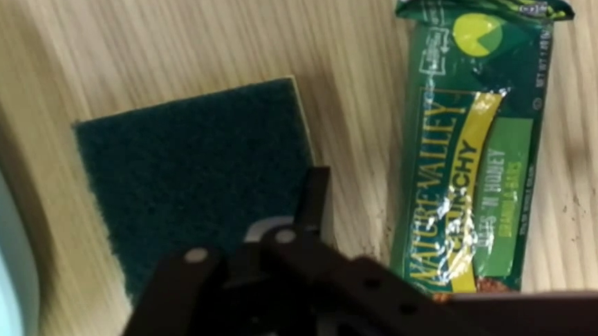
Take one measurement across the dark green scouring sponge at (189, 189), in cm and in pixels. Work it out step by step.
Physical size ~ 7.0 cm
Opposite edges: (100, 212), (311, 159)
Size in the image = sqrt((311 - 100)**2 + (212 - 159)**2) = 218 px
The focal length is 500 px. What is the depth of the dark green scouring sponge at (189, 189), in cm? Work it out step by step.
Depth = focal length * physical size / size in the image = 500 * 7.0 / 218 = 16.1 cm
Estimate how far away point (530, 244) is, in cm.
19.0
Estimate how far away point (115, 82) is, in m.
0.17
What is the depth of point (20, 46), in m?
0.17
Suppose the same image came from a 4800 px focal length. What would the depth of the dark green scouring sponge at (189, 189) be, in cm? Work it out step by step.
Depth = focal length * physical size / size in the image = 4800 * 7.0 / 218 = 154.1 cm
